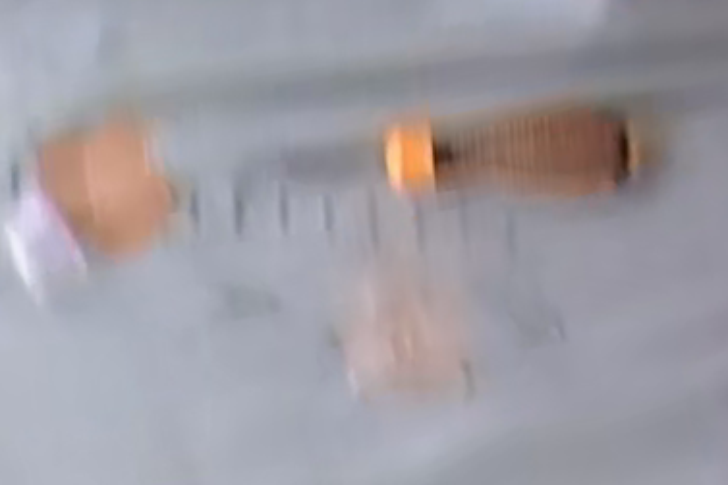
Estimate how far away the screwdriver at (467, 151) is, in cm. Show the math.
Opposite edges: (282, 159), (647, 156)
True size across the view ≈ 16.1 cm
Apparent size = √((647 − 282)² + (159 − 156)²) = 365 px
Focal length ≈ 1480 px
Distance = focal length × true size ÷ apparent size = 1480 × 16.1 ÷ 365 = 65.3 cm
